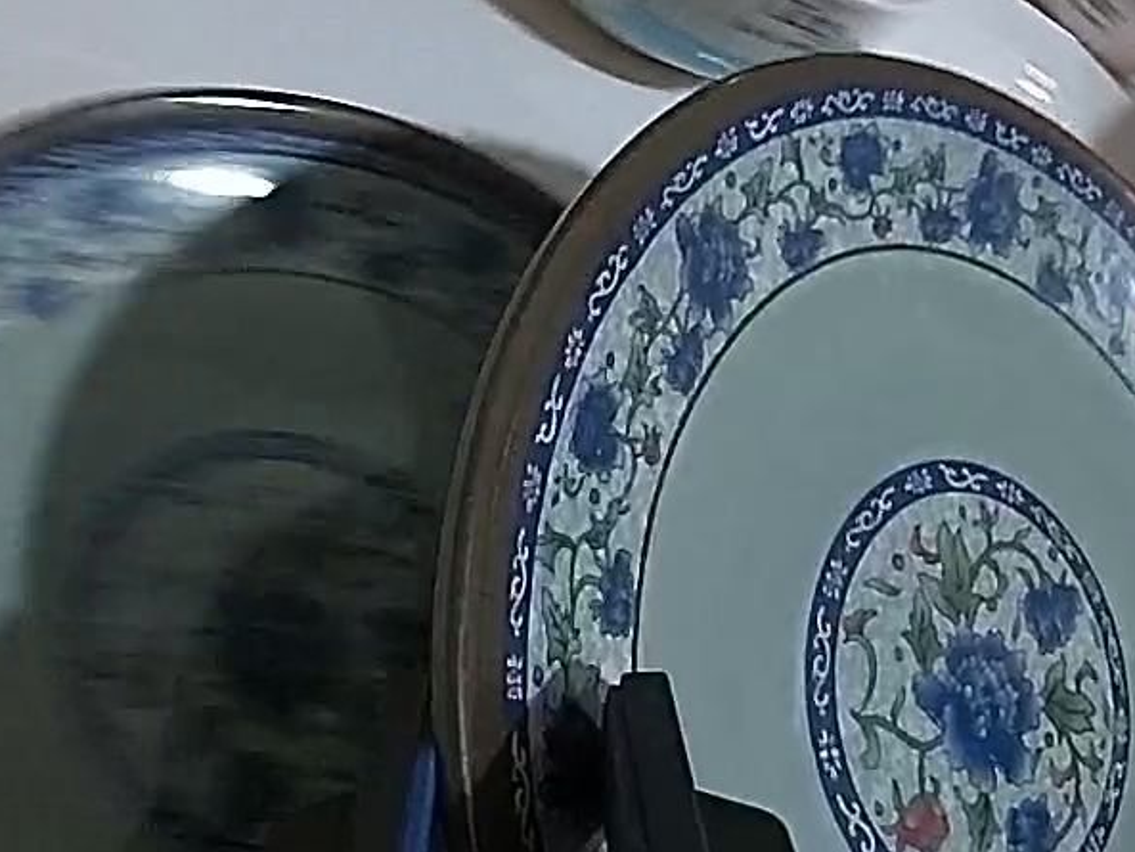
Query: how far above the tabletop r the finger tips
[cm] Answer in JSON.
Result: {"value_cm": 6}
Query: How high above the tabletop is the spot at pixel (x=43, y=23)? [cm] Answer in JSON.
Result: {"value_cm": 0}
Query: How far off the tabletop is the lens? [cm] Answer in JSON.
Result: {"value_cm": 18}
